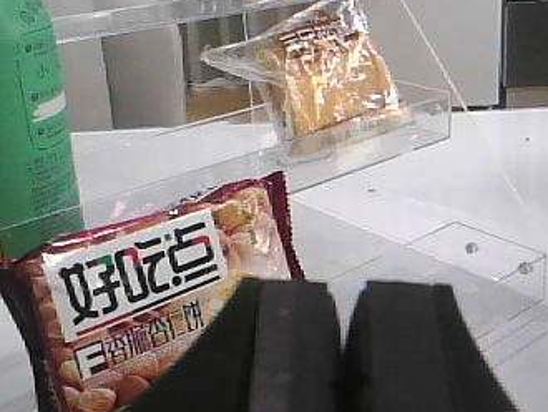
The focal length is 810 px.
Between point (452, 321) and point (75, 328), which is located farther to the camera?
point (75, 328)

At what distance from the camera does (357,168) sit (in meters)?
0.495

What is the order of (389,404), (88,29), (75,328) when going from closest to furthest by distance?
1. (389,404)
2. (75,328)
3. (88,29)

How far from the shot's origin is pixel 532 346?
47.6cm

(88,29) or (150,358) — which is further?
(88,29)

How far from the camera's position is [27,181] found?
371mm

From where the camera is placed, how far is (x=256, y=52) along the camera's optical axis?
505 mm

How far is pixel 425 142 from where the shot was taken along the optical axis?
0.533m

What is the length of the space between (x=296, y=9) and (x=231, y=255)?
0.214 meters

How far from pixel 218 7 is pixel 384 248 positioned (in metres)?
0.224

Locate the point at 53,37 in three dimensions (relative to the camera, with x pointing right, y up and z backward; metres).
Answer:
(-0.098, 0.075, -0.371)

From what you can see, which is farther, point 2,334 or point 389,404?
point 2,334

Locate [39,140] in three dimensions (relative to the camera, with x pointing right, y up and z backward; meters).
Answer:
(-0.102, 0.029, -0.368)

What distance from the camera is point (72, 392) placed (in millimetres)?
351

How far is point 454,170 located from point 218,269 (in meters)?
0.421

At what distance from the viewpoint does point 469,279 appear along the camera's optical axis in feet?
1.828

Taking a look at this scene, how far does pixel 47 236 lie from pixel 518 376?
26.1 cm

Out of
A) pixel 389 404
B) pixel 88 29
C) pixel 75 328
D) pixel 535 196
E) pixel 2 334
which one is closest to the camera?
pixel 389 404

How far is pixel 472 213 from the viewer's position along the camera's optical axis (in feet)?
2.165

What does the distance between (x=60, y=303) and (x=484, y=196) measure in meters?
0.437

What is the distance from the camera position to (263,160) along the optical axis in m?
0.446

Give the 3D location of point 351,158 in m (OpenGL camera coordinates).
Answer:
(0.047, 0.029, -0.490)

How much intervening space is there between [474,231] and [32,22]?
383 mm
